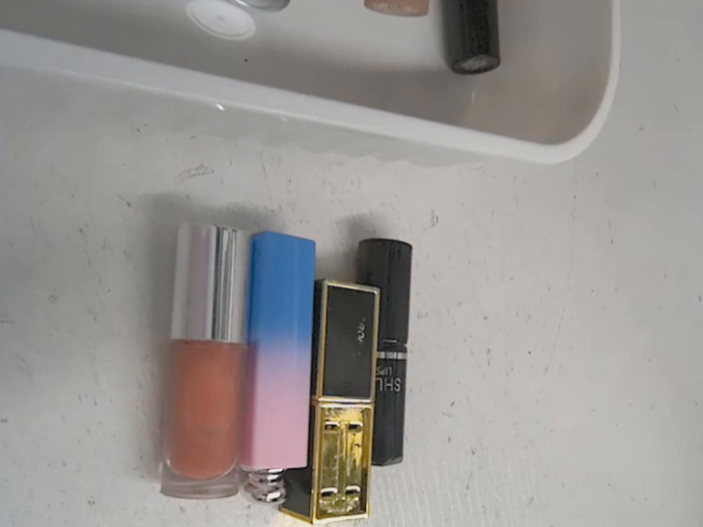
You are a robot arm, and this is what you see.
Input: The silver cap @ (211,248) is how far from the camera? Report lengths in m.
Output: 0.198
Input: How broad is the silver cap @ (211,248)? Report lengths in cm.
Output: 2.1
